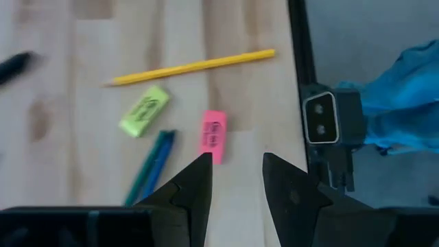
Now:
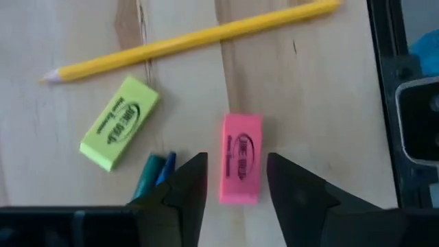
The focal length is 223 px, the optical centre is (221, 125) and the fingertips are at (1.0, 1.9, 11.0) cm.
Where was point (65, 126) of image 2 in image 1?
[113, 110]
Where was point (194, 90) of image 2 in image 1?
[189, 95]
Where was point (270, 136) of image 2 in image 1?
[232, 125]
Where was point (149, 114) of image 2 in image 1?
[162, 107]
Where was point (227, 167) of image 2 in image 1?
[204, 139]
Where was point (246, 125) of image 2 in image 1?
[218, 117]
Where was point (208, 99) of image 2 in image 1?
[196, 101]
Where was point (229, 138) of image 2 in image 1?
[207, 124]
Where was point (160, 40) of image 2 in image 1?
[171, 66]
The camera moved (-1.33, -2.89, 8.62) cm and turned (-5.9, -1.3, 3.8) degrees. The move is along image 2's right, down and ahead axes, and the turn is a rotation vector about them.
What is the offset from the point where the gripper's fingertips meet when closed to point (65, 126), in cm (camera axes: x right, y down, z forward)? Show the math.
Same point in image 1: (113, 110)
Lens distortion: small
Corrected for the turn = (113, 110) rotated by (5.9, 1.3, -3.8) degrees = (117, 94)
Shift in x = 117 − 65 = 52 px
Pixels from centre = 117 − 221 = -104 px
Depth = (focal length × move right − pixels from centre × move ahead) / shift = (223 × (-1.33) − (-104) × 8.62) / 52 = (-296.59 − (-896.48)) / 52 = 599.89 / 52 = 11.5 cm
Right of the camera = (x − centre x) × depth / focal length = (65 − 221) × 11.5 / 223 = -8.0 cm
Down from the camera = (y − centre y) × depth / focal length = (126 − 125) × 11.5 / 223 = 0.1 cm
From the fingertips = (right, down, depth) − fingertips = (-8.0, 0.1, 11.5) − (1.0, 1.9, 11.0) = (-9.0, -1.8, 0.5) cm
Between the fingers? no
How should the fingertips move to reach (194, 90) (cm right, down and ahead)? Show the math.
Same point in image 1: (189, 95)
Lens distortion: small
Corrected for the turn = (189, 95) rotated by (5.9, 1.3, -3.8) degrees = (191, 73)
Shift in y = 73 − 90 = -17 px
Pixels from centre = 73 − 125 = -52 px
Depth = (focal length × move down − pixels from centre × move ahead) / shift = (223 × (-2.89) − (-52) × 8.62) / (-17) = (-644.47 − (-448.24)) / (-17) = -196.23 / (-17) = 11.5 cm
Right of the camera = (x − centre x) × depth / focal length = (194 − 221) × 11.5 / 223 = -1.4 cm
Down from the camera = (y − centre y) × depth / focal length = (90 − 125) × 11.5 / 223 = -1.8 cm
From the fingertips = (right, down, depth) − fingertips = (-1.4, -1.8, 11.5) − (1.0, 1.9, 11.0) = (-2.4, -3.7, 0.5) cm
Between the fingers? no
